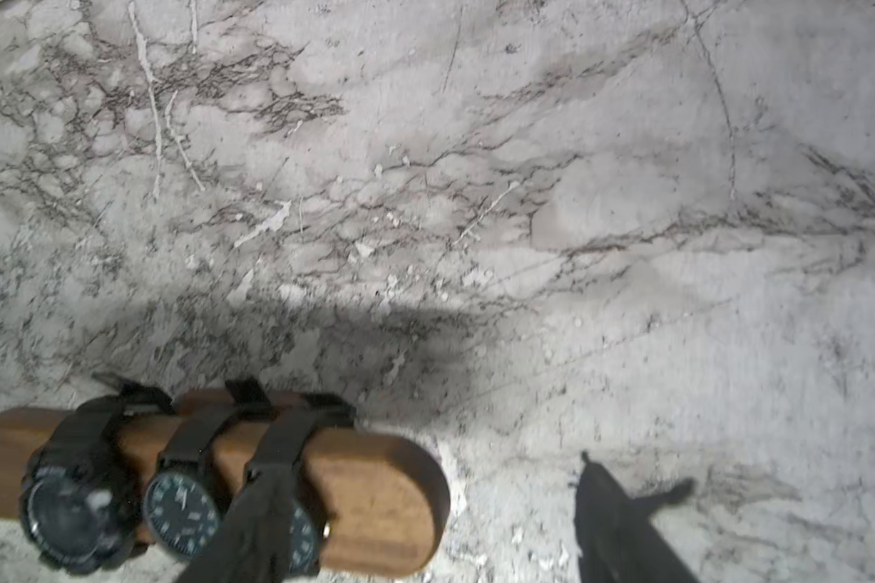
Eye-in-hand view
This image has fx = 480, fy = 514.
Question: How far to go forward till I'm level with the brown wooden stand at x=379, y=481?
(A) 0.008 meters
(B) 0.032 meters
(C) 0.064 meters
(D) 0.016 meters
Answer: C

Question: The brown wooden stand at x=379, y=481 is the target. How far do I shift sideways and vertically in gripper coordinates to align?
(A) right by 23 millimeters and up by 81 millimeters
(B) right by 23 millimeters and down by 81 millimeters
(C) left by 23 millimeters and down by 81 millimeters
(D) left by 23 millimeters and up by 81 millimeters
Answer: C

